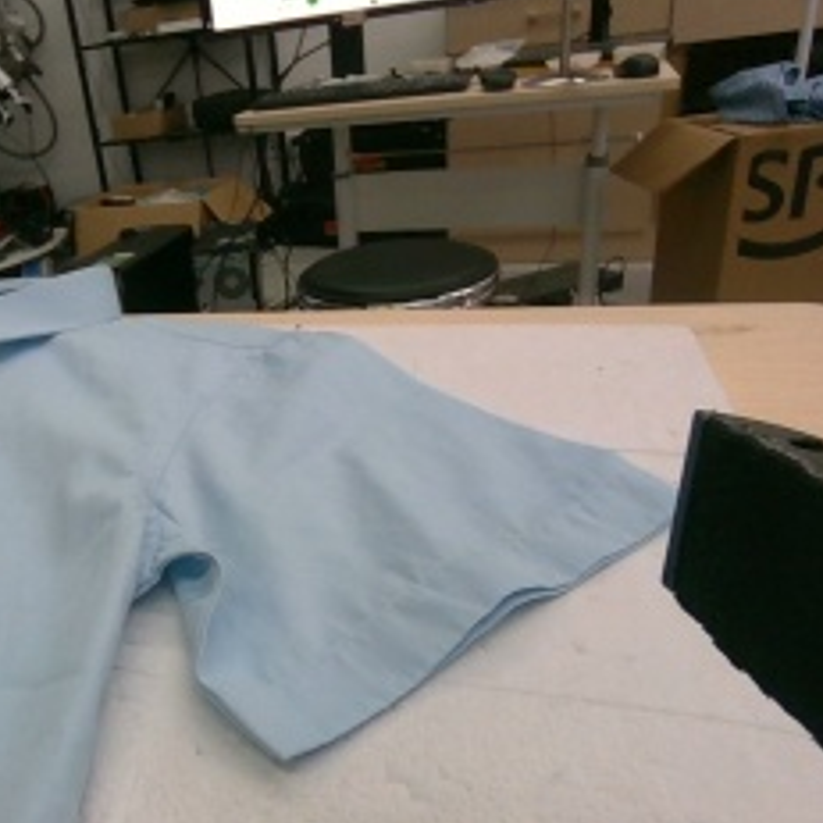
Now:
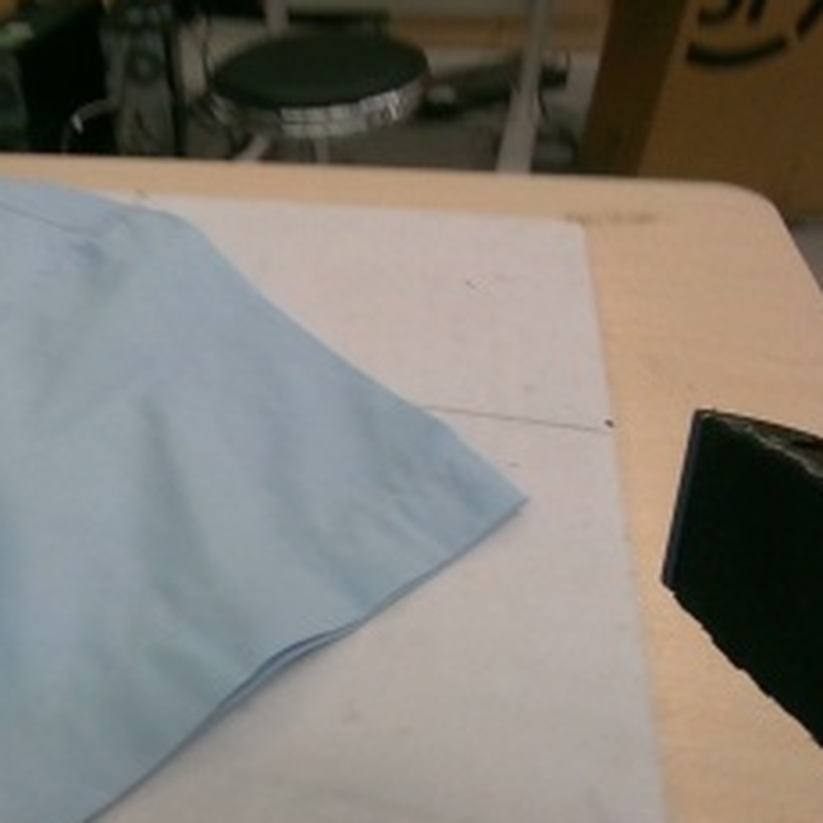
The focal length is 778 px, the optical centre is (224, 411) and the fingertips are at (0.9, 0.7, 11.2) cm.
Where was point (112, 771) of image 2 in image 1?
[382, 686]
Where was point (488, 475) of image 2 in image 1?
[657, 483]
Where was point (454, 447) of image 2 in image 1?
[622, 466]
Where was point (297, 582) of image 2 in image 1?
[509, 559]
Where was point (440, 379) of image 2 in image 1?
[593, 430]
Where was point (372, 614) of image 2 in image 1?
[580, 580]
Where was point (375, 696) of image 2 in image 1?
[597, 636]
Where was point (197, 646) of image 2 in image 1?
[435, 596]
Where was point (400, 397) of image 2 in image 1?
[564, 438]
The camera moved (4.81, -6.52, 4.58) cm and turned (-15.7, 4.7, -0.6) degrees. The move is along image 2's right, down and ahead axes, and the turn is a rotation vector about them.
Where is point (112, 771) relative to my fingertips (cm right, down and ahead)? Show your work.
In image 1: (382, 686)
Lens distortion: small
Without the rotation = (382, 686) rotated by (15.7, -4.7, 0.6) degrees = (308, 461)
Shift in y = 461 − 771 = -310 px
Pixels from centre = 461 − 411 = 50 px
Depth = (focal length × move down − pixels from centre × move ahead) ÷ shift = (778 × (-6.52) − 50 × 4.58) ÷ (-310) = (-5072.56 − 229) ÷ (-310) = -5301.56 ÷ (-310) = 17.1 cm
Right of the camera = (x − centre x) × depth ÷ focal length = (112 − 224) × 17.1 ÷ 778 = -2.5 cm
Down from the camera = (y − centre y) × depth ÷ focal length = (771 − 411) × 17.1 ÷ 778 = 7.9 cm
Offset = (right, down, depth) − fingertips = (-2.5, 7.9, 17.1) − (0.9, 0.7, 11.2) = (-3.4, 7.2, 5.9) cm
Between the fingers? no
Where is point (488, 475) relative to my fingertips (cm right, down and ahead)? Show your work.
In image 1: (657, 483)
Lens distortion: small
Without the rotation = (657, 483) rotated by (15.7, -4.7, 0.6) degrees = (581, 273)
Shift in y = 273 − 475 = -202 px
Pixels from centre = 273 − 411 = -138 px
Depth = (focal length × move down − pixels from centre × move ahead) ÷ shift = (778 × (-6.52) − (-138) × 4.58) ÷ (-202) = (-5072.56 − (-632.04)) ÷ (-202) = -4440.52 ÷ (-202) = 22.0 cm
Right of the camera = (x − centre x) × depth ÷ focal length = (488 − 224) × 22.0 ÷ 778 = 7.5 cm
Down from the camera = (y − centre y) × depth ÷ focal length = (475 − 411) × 22.0 ÷ 778 = 1.8 cm
Offset = (right, down, depth) − fingertips = (7.5, 1.8, 22.0) − (0.9, 0.7, 11.2) = (6.6, 1.1, 10.8) cm
Between the fingers? no
